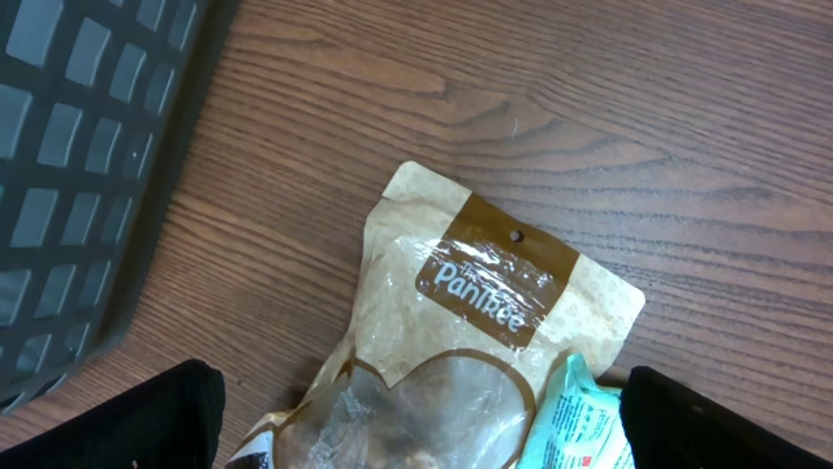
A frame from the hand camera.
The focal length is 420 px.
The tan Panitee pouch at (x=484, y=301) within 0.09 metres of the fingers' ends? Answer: nope
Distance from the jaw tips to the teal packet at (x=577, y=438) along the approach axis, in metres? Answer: Approximately 0.070 metres.
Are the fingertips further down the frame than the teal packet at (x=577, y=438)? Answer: Nope.
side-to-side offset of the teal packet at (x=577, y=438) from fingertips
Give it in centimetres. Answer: Best guess: 7.8 centimetres right.
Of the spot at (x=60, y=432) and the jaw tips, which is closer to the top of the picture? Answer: The jaw tips are nearer the top of the picture than the spot at (x=60, y=432).
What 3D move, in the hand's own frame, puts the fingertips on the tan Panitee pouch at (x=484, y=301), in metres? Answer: The gripper should go 0.036 metres right, 0.057 metres down and 0.114 metres forward.
